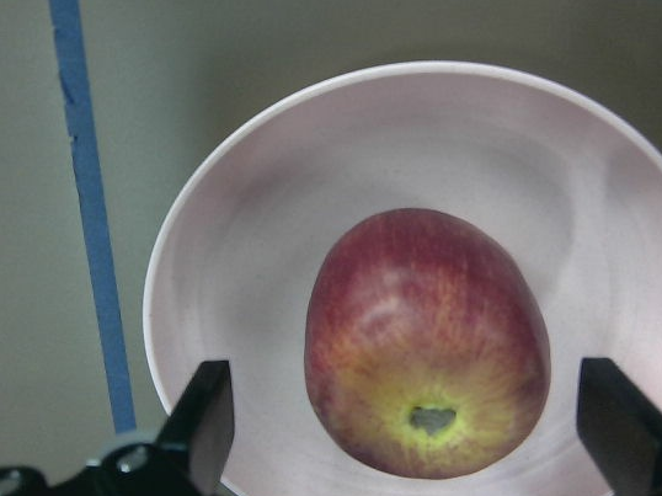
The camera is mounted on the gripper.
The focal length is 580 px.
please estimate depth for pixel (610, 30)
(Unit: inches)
about 6.9 inches
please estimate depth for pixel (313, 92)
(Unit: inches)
about 6.5 inches
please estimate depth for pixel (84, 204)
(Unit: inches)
about 8.5 inches
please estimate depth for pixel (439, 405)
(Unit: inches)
about 5.8 inches
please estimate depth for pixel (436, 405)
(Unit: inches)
about 5.8 inches
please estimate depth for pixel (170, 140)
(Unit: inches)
about 8.0 inches
